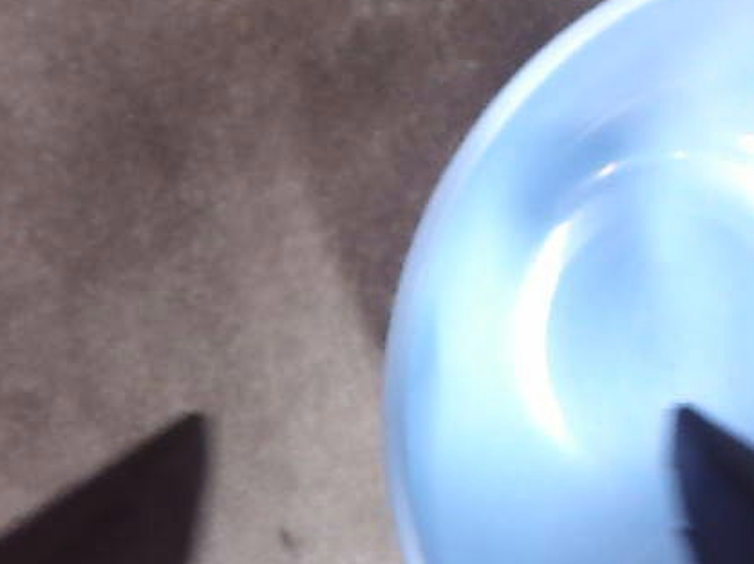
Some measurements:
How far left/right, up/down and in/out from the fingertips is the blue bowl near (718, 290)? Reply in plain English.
I'd say 55 mm right, 1 mm up and 48 mm forward.
